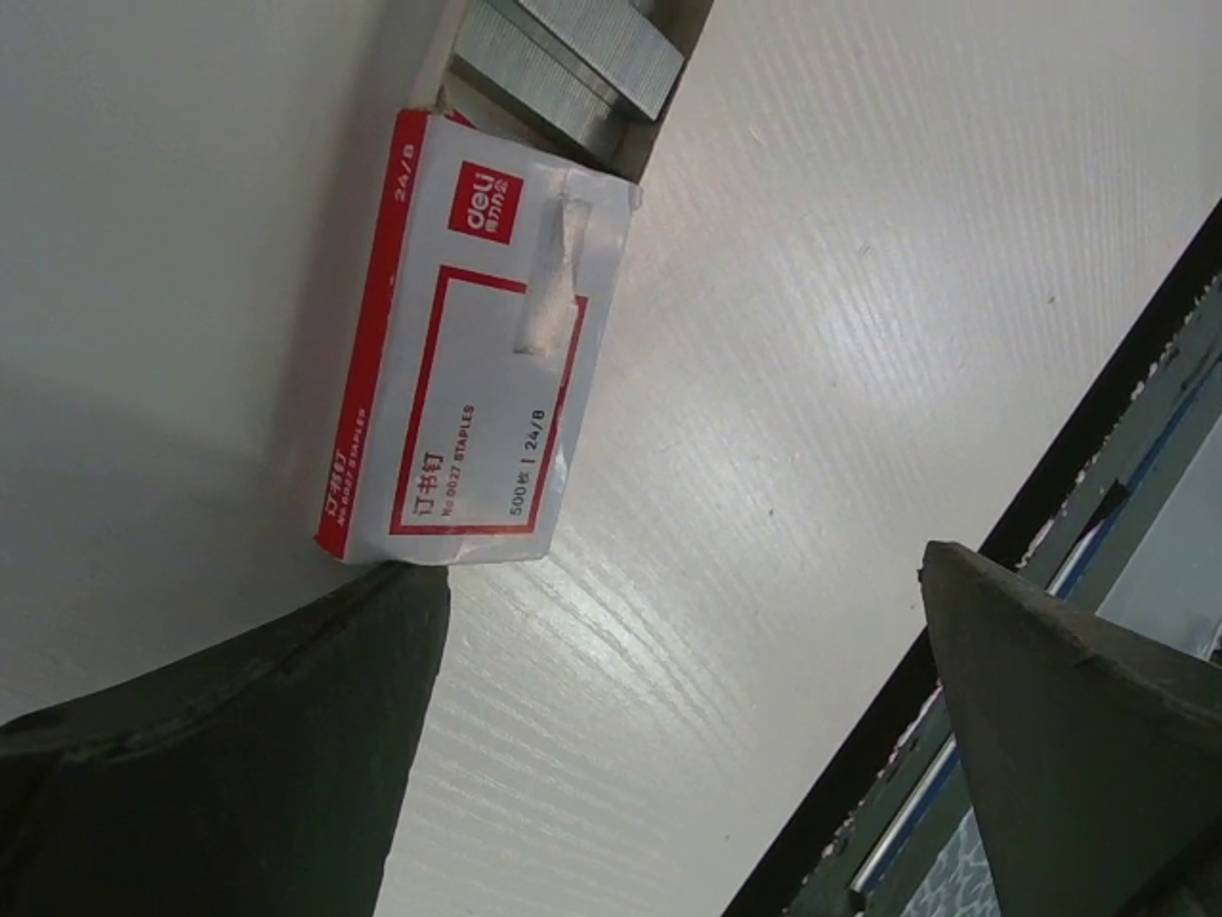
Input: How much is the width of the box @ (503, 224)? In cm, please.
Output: around 4.2 centimeters
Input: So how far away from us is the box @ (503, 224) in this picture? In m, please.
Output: around 0.127 meters
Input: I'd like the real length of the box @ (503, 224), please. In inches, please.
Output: around 2.7 inches
